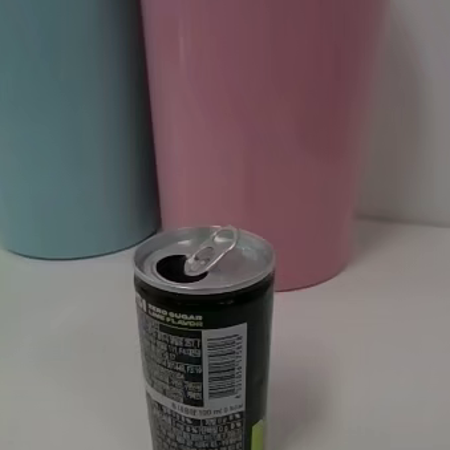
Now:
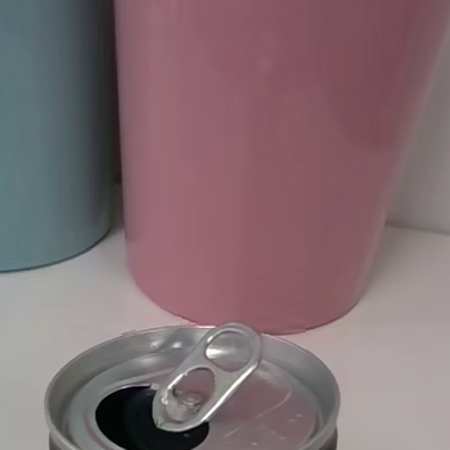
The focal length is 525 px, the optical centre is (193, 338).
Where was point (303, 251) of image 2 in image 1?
[281, 226]
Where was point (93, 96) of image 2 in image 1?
[139, 131]
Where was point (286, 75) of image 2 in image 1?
[252, 105]
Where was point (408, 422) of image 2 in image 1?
[355, 342]
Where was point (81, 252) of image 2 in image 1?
[133, 245]
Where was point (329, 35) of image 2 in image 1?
[276, 77]
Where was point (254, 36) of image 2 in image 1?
[229, 82]
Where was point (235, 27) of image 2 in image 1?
[217, 78]
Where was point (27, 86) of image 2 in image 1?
[93, 127]
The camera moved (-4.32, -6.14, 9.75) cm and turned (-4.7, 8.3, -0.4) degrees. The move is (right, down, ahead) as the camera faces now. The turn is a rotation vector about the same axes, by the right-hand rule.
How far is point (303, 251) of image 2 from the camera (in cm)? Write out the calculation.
In image 1: (281, 226)
Lens distortion: small
With the camera's turn undone = (281, 226) rotated by (4.7, -8.3, 0.4) degrees = (206, 182)
Parallax in x = 206 - 303 = -97 px
Pixels from centre = 206 - 193 = 13 px
Depth = (focal length × move right - pixels from centre × move ahead) / parallax = (525 × (-4.32) - 13 × 9.75) / (-97) = (-2268 - 126.75) / (-97) = -2394.75 / (-97) = 24.7 cm
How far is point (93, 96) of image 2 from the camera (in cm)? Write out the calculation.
In image 1: (139, 131)
Lens distortion: small
With the camera's turn undone = (139, 131) rotated by (4.7, -8.3, 0.4) degrees = (59, 72)
Parallax in x = 59 - 93 = -34 px
Pixels from centre = 59 - 193 = -134 px
Depth = (focal length × move right - pixels from centre × move ahead) / parallax = (525 × (-4.32) - (-134) × 9.75) / (-34) = (-2268 - (-1306.5)) / (-34) = -961.5 / (-34) = 28.3 cm
